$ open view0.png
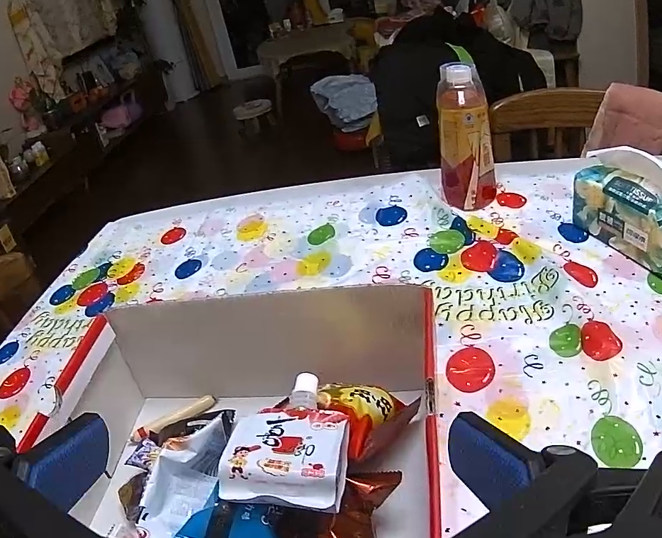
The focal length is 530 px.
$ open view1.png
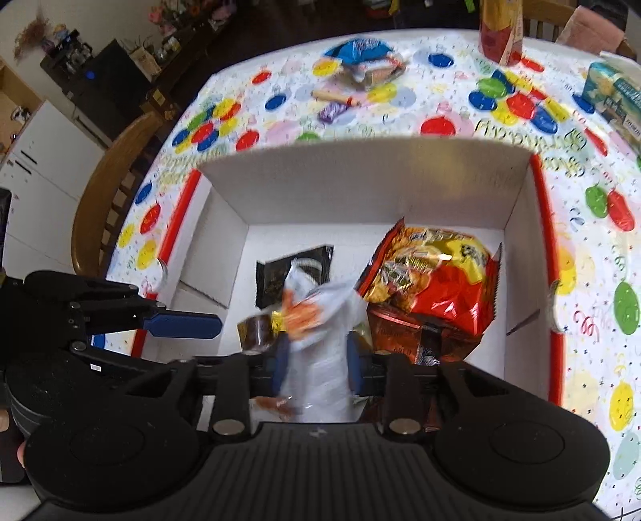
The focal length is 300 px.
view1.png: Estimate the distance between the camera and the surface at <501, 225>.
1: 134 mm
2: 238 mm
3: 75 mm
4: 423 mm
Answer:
2
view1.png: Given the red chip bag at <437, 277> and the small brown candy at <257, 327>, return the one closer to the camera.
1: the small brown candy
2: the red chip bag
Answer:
2
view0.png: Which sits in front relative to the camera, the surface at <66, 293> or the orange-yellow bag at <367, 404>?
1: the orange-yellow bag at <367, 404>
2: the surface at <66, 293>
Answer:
1
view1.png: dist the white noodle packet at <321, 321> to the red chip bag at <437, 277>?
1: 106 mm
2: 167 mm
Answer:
1
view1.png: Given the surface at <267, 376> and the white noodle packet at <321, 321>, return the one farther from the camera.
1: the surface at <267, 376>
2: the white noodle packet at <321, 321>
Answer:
2
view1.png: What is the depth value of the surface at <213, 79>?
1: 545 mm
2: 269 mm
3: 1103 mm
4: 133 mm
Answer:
1
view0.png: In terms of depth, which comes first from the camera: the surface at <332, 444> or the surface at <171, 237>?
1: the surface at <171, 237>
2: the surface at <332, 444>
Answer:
2
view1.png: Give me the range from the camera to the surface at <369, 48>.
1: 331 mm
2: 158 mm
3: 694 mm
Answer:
1
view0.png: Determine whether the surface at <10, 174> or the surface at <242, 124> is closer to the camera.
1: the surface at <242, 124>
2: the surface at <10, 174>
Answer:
2
